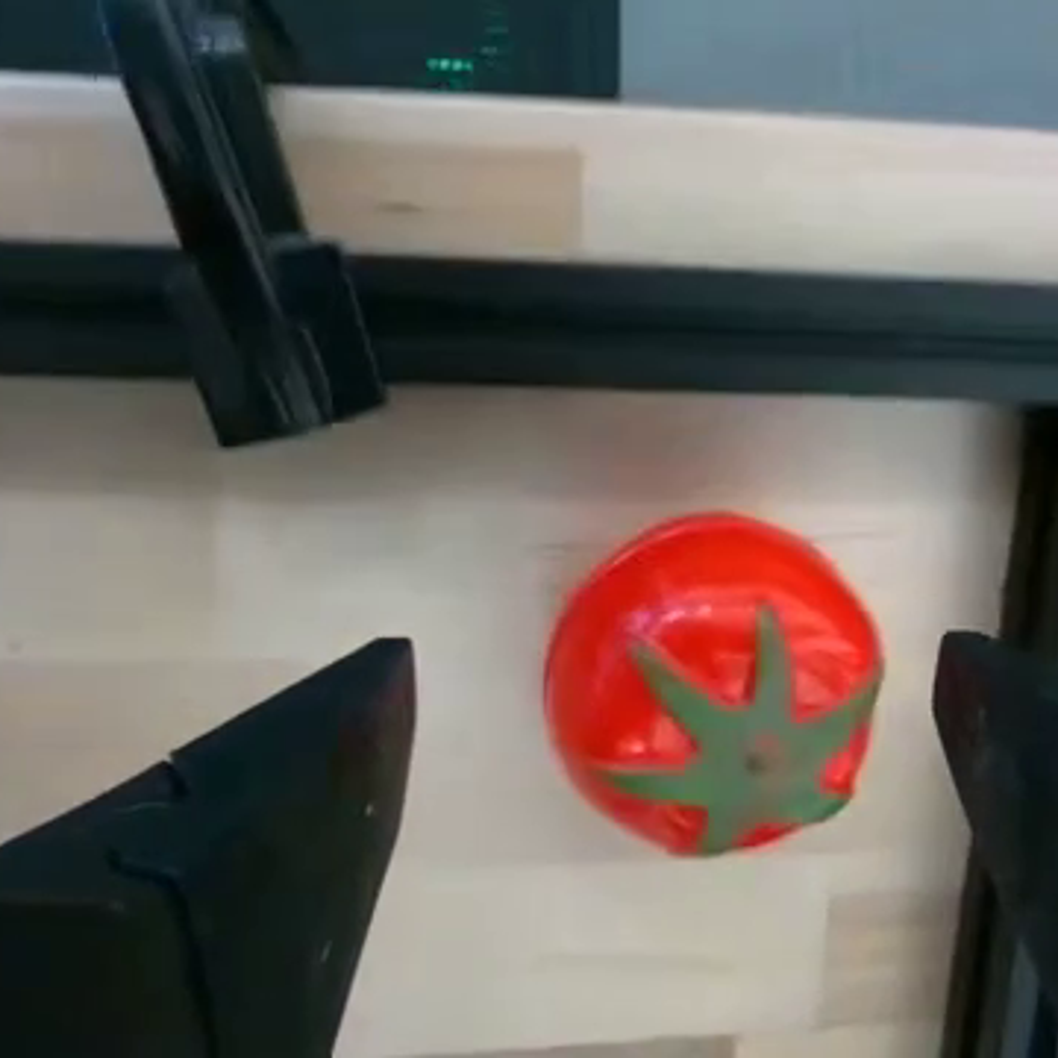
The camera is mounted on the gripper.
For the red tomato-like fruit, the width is 5.0 cm.
